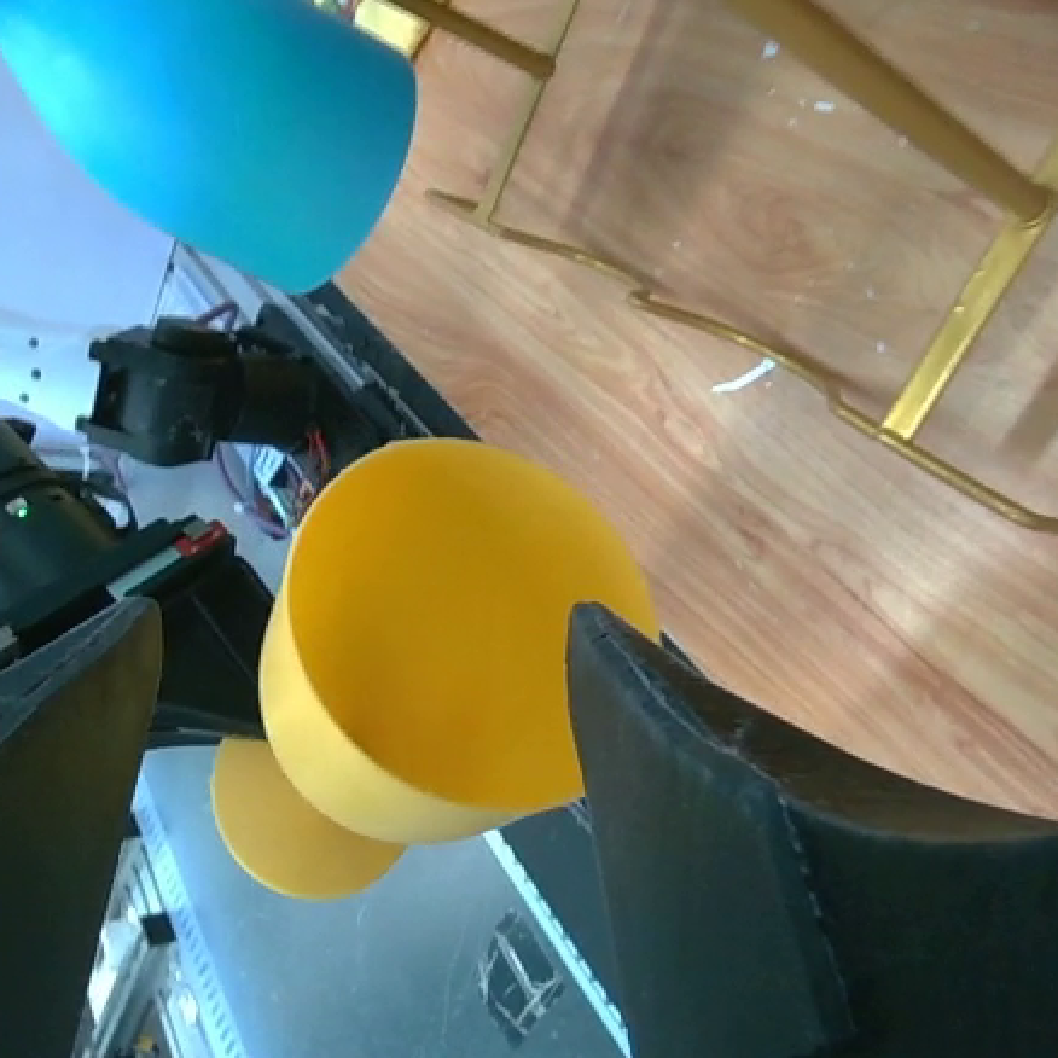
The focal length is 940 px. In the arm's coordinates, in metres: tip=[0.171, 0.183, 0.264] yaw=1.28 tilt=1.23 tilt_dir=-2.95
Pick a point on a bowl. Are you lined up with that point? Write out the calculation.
Bowl: at (445, 638)
Where the gripper would land if it went straight down: (1004, 621)
Error right in the picture ≈ -0.029 m
Error up in the picture ≈ -0.004 m
Picture right, in the arm's axes = (cos(yaw), sin(yaw)) = (cos(1.28), sin(1.28)) = (0.287, 0.958)
Picture up, in the arm's axes = (-sin(yaw), cos(yaw)) = (-0.958, 0.287)
Move = error right × picture right + error up × picture up = -0.029 × (0.287, 0.958) + (-0.004) × (-0.958, 0.287) = (-0.004, -0.029) m
New position = tip + move = (0.171, 0.183) + (-0.004, -0.029) = (0.167, 0.154) m
Length of the move = √((-0.004)² + (-0.029)²) = 0.029 m
Lined up (within 0.02 m)? 0.029 ≥ 0.02, so no
